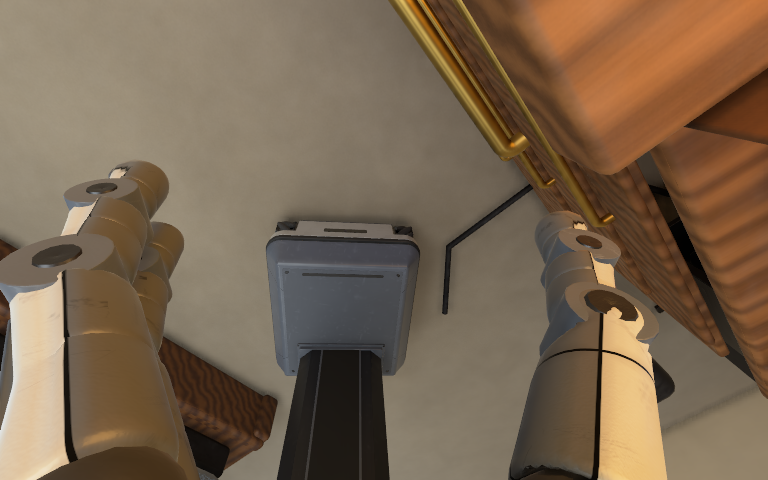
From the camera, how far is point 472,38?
61.3cm

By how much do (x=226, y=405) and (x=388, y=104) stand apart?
1358mm

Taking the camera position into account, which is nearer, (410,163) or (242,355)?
(410,163)

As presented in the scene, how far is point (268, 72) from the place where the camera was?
998 mm

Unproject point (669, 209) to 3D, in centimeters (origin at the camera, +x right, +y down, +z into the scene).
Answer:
(108.0, -11.5, 129.8)

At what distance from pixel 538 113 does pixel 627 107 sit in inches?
2.41

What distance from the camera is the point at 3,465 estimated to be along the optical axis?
37 millimetres

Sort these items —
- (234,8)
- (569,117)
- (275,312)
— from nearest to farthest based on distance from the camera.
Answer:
(569,117) < (234,8) < (275,312)

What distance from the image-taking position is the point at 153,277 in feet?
0.330

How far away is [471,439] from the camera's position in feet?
6.250

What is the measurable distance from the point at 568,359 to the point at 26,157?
1.545m

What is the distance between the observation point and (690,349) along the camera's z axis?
1.673 meters

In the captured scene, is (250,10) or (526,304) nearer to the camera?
(250,10)

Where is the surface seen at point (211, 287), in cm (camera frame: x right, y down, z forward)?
(-66.9, 18.4, 133.1)

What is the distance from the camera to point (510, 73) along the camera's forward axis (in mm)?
254

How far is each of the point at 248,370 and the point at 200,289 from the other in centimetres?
46.5

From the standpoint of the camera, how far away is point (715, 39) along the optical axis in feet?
0.643

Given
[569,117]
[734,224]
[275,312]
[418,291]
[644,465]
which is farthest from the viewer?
[418,291]

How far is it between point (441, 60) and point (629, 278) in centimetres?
81.9

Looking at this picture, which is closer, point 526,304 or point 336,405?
point 336,405

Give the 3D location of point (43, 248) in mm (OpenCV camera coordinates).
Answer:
(-66, 2, 66)

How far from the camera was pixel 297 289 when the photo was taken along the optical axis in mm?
1048

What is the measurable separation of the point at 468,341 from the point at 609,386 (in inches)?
62.67
